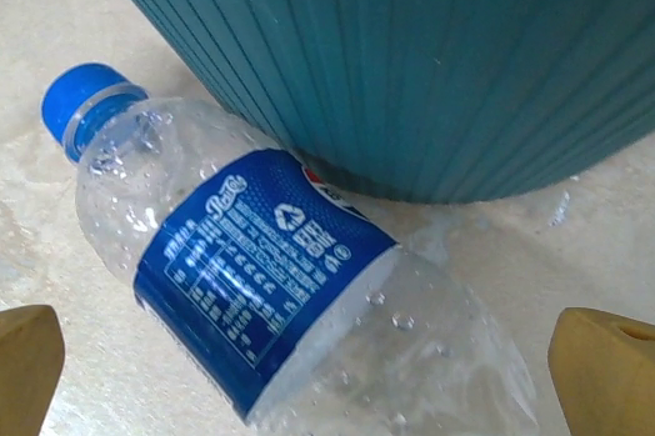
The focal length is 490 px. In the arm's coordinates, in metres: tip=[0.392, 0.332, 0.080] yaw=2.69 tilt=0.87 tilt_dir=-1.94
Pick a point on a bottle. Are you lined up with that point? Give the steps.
Bottle: at (305, 294)
Where the gripper would land if lowered straight down: (308, 332)
Gap right in the image ≈ -0.001 m
Gap up in the image ≈ 0.007 m
Image right, in the arm's axes = (cos(yaw), sin(yaw)) = (cos(2.69), sin(2.69)) = (-0.900, 0.436)
Image up, in the arm's axes = (-sin(yaw), cos(yaw)) = (-0.436, -0.900)
Move = gap right × image right + gap up × image up = -0.001 × (-0.900, 0.436) + 0.007 × (-0.436, -0.900) = (-0.002, -0.007) m
Goal = tip + move = (0.392, 0.332) + (-0.002, -0.007) = (0.390, 0.325) m
Distance to move = √((-0.002)² + (-0.007)²) = 0.007 m
Lined up (within 0.02 m)? 0.007 < 0.02, so yes
